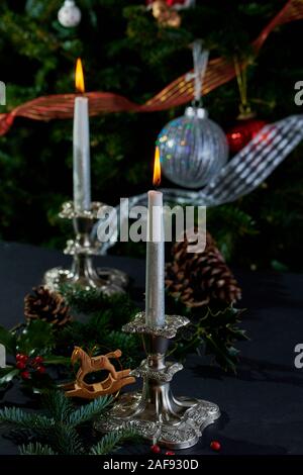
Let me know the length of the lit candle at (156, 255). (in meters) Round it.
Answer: 0.2 m
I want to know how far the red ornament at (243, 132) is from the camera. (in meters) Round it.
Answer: 1.9 m
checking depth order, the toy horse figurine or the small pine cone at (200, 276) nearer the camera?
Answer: the toy horse figurine
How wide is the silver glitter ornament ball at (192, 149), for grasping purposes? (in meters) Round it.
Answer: 0.1 m
